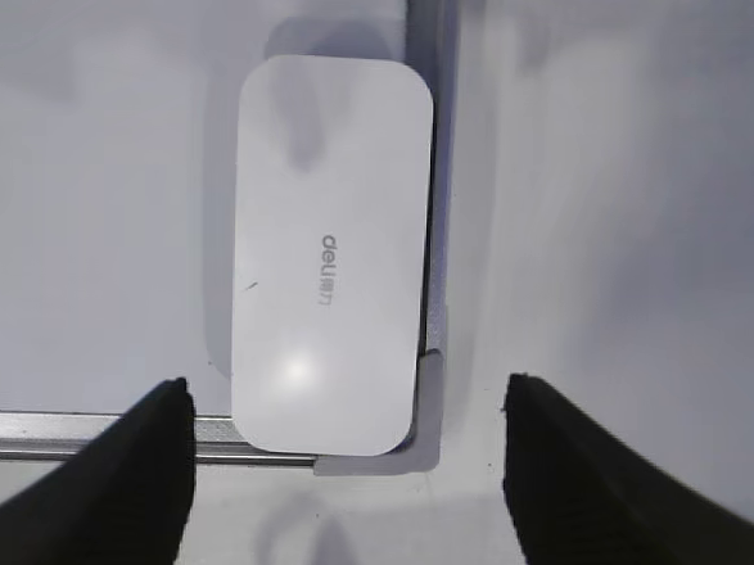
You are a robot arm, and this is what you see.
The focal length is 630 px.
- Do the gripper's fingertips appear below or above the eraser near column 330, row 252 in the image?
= below
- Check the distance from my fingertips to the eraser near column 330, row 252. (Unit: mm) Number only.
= 86
